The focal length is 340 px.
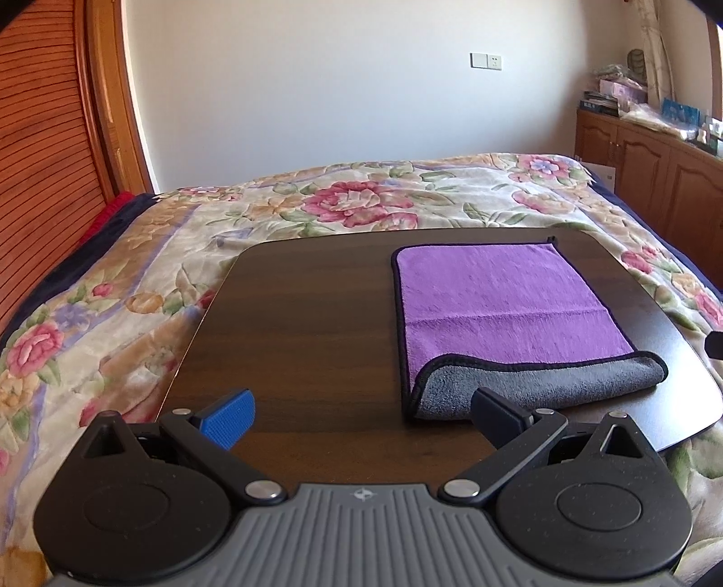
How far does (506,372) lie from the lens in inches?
11.51

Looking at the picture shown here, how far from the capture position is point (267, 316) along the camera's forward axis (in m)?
0.422

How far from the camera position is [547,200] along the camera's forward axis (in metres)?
0.716

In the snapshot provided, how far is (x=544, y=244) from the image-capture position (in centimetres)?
50.8

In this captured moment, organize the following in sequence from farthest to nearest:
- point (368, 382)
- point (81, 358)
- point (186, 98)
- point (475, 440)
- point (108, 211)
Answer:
point (186, 98), point (108, 211), point (81, 358), point (368, 382), point (475, 440)

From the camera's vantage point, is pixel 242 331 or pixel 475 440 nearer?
pixel 475 440

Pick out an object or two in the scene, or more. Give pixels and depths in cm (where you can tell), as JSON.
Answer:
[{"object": "grey strip", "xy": [532, 384], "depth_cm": 28.0}, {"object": "wooden wardrobe", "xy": [50, 148]}, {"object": "white wall", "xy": [338, 90], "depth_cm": 142.0}, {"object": "purple towel", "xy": [501, 293], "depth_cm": 41.5}, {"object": "dark wooden board", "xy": [294, 324], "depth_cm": 40.4}, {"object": "floral blanket", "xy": [352, 199], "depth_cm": 79.1}]

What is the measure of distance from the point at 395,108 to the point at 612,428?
177.4 centimetres

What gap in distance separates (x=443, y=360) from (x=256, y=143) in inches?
67.99

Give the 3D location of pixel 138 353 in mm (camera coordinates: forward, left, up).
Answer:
(392, 317, -56)

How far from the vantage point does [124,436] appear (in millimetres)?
71

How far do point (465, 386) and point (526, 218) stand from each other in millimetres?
506

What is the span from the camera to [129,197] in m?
0.783

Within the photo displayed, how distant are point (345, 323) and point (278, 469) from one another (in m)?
0.193

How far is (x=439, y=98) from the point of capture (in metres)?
1.443

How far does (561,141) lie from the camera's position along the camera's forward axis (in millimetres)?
1532

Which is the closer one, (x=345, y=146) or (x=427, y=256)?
(x=427, y=256)

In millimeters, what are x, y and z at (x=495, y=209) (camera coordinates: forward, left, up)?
(679, -287, 228)
